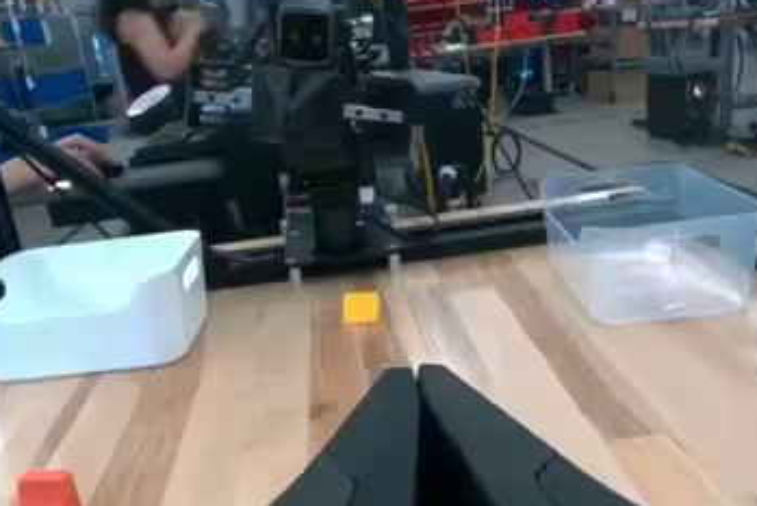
[request] Counting pixel columns from the left edge, does the orange block at x=46, y=491 come before the middle column?
[A] no
[B] yes
[reply] [B] yes
[request] Suppose someone nudged the orange block at x=46, y=491 farther from the gripper. In the camera's view, would it shift left or right?
[A] left
[B] right
[reply] [A] left
